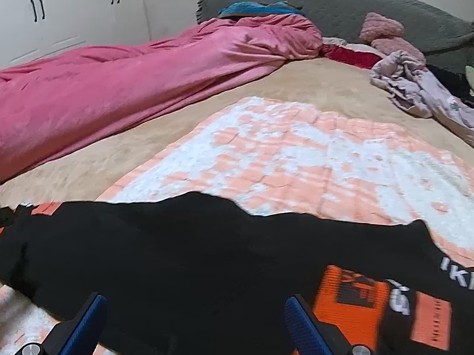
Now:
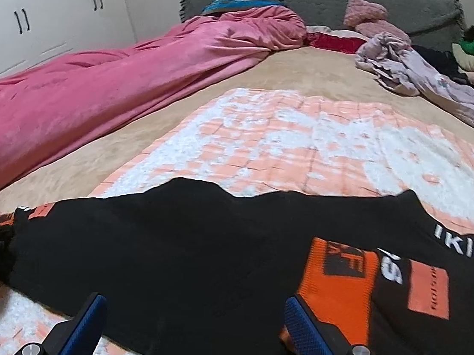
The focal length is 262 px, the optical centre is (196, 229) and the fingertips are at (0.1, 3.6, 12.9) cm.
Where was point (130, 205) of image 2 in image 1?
[140, 212]
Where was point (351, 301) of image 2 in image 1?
[360, 330]
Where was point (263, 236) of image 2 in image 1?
[277, 259]
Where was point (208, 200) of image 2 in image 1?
[222, 215]
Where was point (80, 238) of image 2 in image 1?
[87, 243]
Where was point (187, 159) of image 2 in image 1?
[201, 168]
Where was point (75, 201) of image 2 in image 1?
[83, 203]
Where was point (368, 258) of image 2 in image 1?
[378, 289]
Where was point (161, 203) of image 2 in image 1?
[173, 214]
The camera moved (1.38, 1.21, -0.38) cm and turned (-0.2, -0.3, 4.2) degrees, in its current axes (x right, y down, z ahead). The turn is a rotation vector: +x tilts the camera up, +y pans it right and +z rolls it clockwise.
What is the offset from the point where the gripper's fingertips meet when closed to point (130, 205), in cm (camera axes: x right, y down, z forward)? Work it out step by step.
In image 1: (140, 212)
Lens distortion: too large to triangulate
Depth by eye ≈ 24.9 cm
Right of the camera ≈ -6.5 cm
Down from the camera ≈ -2.3 cm
Offset = (right, down, depth) − fingertips = (-6.5, -2.3, 24.9) − (0.1, 3.6, 12.9) = (-6.6, -5.9, 12.0) cm
If I closed now, would that point be between the fingertips? no
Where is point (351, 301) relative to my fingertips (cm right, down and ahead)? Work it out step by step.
In image 1: (360, 330)
Lens distortion: too large to triangulate
Depth by eye ≈ 14.1 cm
Right of the camera ≈ 9.9 cm
Down from the camera ≈ 4.6 cm
Offset = (right, down, depth) − fingertips = (9.9, 4.6, 14.1) − (0.1, 3.6, 12.9) = (9.8, 1.0, 1.2) cm
If I closed now, would that point be between the fingertips? no
